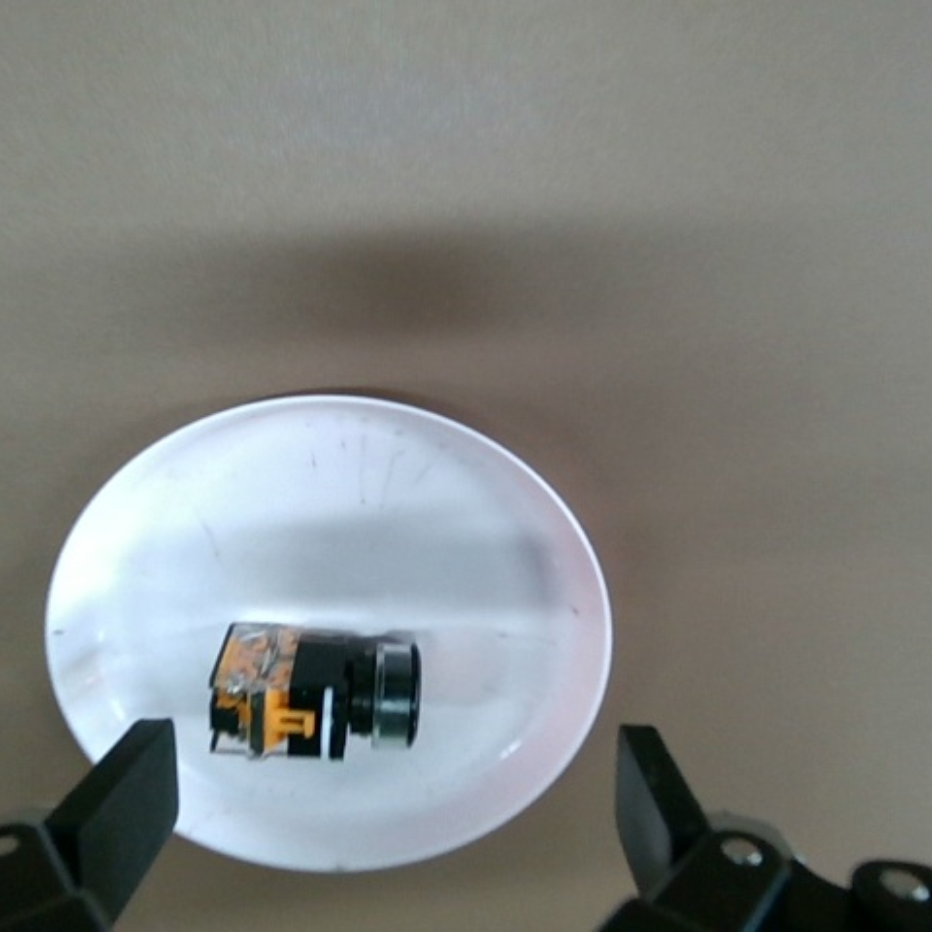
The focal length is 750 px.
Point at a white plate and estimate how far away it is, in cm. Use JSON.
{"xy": [367, 515], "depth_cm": 25.1}
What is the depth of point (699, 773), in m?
0.302
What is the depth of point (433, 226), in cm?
22.1
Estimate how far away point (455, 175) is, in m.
0.217
